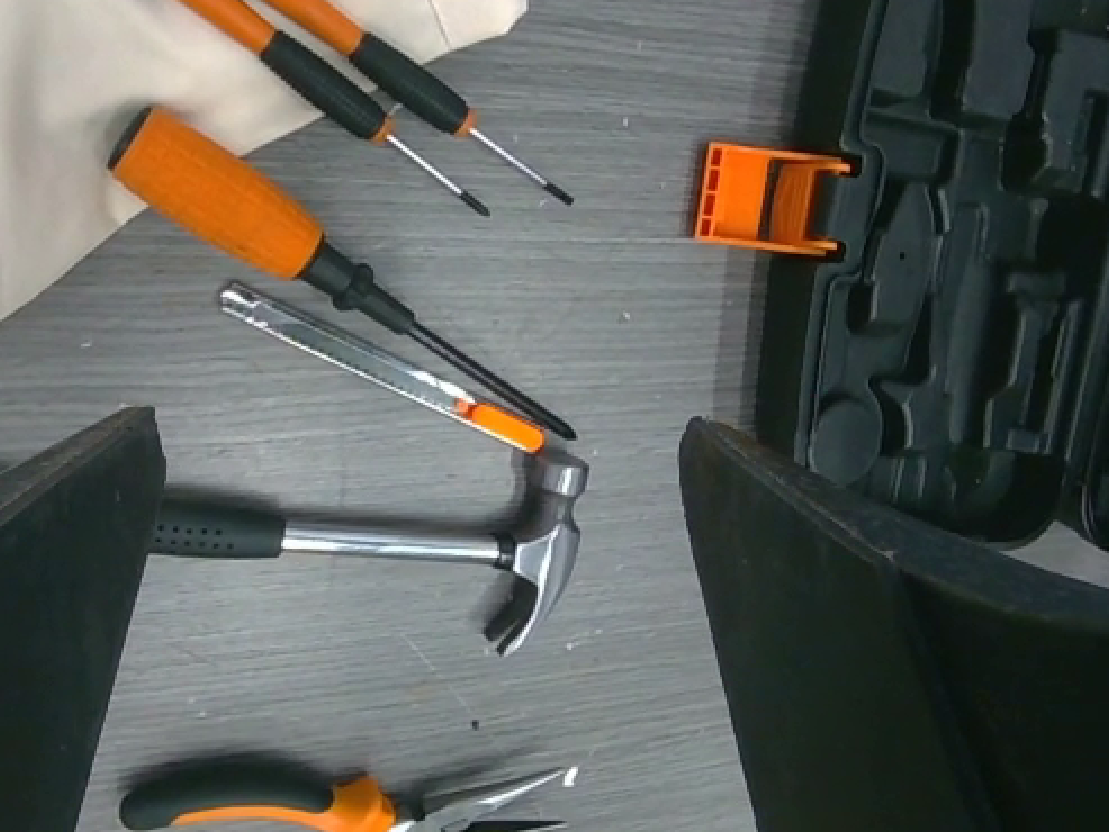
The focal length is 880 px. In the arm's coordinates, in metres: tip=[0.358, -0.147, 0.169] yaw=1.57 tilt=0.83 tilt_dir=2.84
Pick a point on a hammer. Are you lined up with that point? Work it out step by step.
Hammer: at (534, 549)
Where the gripper would land if lowered vertically: (284, 335)
Gap right in the picture ≈ 0.087 m
Gap up in the picture ≈ -0.078 m
Picture right, in the arm's axes = (cos(yaw), sin(yaw)) = (cos(1.57), sin(1.57)) = (0.001, 1.000)
Picture up, in the arm's axes = (-sin(yaw), cos(yaw)) = (-1.000, 0.001)
Move = gap right · picture right + gap up · picture up = 0.087 · (0.001, 1.000) + (-0.078) · (-1.000, 0.001) = (0.078, 0.087) m
New position = tip + move = (0.358, -0.147) + (0.078, 0.087) = (0.436, -0.060) m
Distance to move = √(0.078² + 0.087²) = 0.117 m
Lined up (within 0.02 m)? 0.117 ≥ 0.02, so no
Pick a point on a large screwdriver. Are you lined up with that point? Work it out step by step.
Large screwdriver: at (165, 163)
Where the gripper would land if lowered vertically: (284, 335)
Gap right in the picture ≈ -0.037 m
Gap up in the picture ≈ 0.052 m
Picture right, in the arm's axes = (cos(yaw), sin(yaw)) = (cos(1.57), sin(1.57)) = (0.001, 1.000)
Picture up, in the arm's axes = (-sin(yaw), cos(yaw)) = (-1.000, 0.001)
Move = gap right · picture right + gap up · picture up = -0.037 · (0.001, 1.000) + 0.052 · (-1.000, 0.001) = (-0.052, -0.037) m
New position = tip + move = (0.358, -0.147) + (-0.052, -0.037) = (0.306, -0.184) m
Distance to move = √((-0.052)² + (-0.037)²) = 0.064 m
Lined up (within 0.02 m)? 0.064 ≥ 0.02, so no
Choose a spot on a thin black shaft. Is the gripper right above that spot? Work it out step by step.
Thin black shaft: at (419, 331)
Where the gripper would land if lowered vertically: (284, 335)
Gap right in the picture ≈ 0.044 m
Gap up in the picture ≈ 0.001 m
Picture right, in the arm's axes = (cos(yaw), sin(yaw)) = (cos(1.57), sin(1.57)) = (0.001, 1.000)
Picture up, in the arm's axes = (-sin(yaw), cos(yaw)) = (-1.000, 0.001)
Move = gap right · picture right + gap up · picture up = 0.044 · (0.001, 1.000) + 0.001 · (-1.000, 0.001) = (-0.001, 0.044) m
New position = tip + move = (0.358, -0.147) + (-0.001, 0.044) = (0.357, -0.103) m
Distance to move = √((-0.001)² + 0.044²) = 0.044 m
Lined up (within 0.02 m)? 0.044 ≥ 0.02, so no
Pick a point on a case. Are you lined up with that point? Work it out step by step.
Case: at (954, 360)
Where the gripper would land if lowered vertically: (284, 335)
Gap right in the picture ≈ 0.273 m
Gap up in the picture ≈ -0.016 m
Picture right, in the arm's axes = (cos(yaw), sin(yaw)) = (cos(1.57), sin(1.57)) = (0.001, 1.000)
Picture up, in the arm's axes = (-sin(yaw), cos(yaw)) = (-1.000, 0.001)
Move = gap right · picture right + gap up · picture up = 0.273 · (0.001, 1.000) + (-0.016) · (-1.000, 0.001) = (0.016, 0.273) m
New position = tip + move = (0.358, -0.147) + (0.016, 0.273) = (0.374, 0.126) m
Distance to move = √(0.016² + 0.273²) = 0.273 m
Lined up (within 0.02 m)? 0.273 ≥ 0.02, so no
